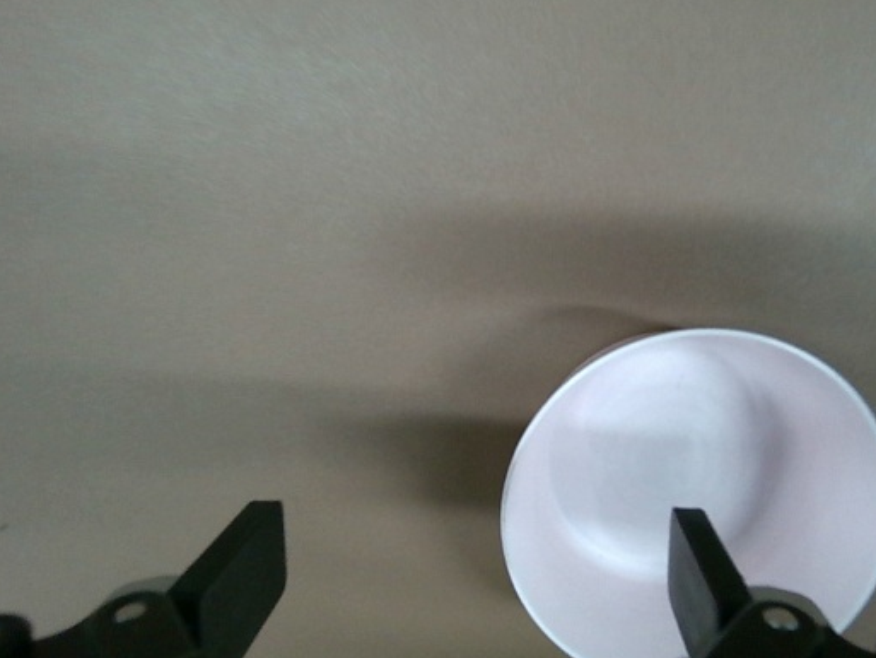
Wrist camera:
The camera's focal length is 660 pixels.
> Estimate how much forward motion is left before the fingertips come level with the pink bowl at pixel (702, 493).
roughly 78 mm
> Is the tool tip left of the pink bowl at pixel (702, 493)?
yes
